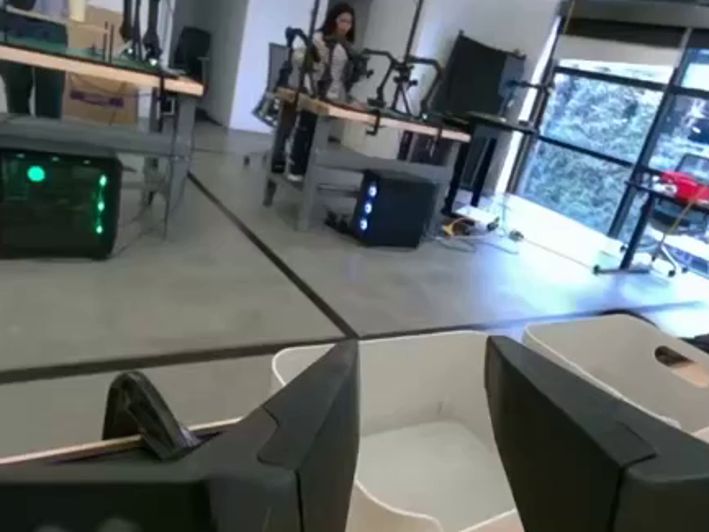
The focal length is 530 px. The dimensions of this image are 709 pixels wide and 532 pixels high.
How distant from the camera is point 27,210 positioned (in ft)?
7.235

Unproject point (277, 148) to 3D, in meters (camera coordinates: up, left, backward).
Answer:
(0.763, 0.496, -3.462)

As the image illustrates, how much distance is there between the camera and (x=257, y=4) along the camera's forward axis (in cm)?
475.5

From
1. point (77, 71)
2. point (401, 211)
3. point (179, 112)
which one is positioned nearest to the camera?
point (77, 71)

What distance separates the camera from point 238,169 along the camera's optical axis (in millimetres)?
4316

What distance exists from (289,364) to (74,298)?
2.038 meters

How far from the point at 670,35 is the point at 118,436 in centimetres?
486.1

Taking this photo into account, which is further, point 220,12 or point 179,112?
point 220,12

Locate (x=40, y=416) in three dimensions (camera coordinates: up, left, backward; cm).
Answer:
(-41.9, 87.4, -149.3)

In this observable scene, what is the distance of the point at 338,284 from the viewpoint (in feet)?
8.817

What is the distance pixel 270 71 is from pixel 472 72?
138.2 cm

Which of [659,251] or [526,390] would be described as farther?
[659,251]

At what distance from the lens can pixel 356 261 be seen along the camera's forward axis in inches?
119.14

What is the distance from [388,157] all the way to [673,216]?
2099 mm

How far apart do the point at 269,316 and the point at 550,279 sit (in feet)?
6.581

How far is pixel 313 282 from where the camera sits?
2.648 m

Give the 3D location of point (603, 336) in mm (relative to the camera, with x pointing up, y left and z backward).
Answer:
(-72, -256, -537)

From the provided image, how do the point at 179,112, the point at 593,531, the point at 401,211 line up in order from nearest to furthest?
the point at 593,531, the point at 179,112, the point at 401,211

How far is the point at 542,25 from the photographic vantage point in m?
4.548

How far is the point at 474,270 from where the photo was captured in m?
3.289

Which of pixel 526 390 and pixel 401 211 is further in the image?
pixel 401 211

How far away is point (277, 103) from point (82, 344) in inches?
85.76

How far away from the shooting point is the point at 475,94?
3.489 m
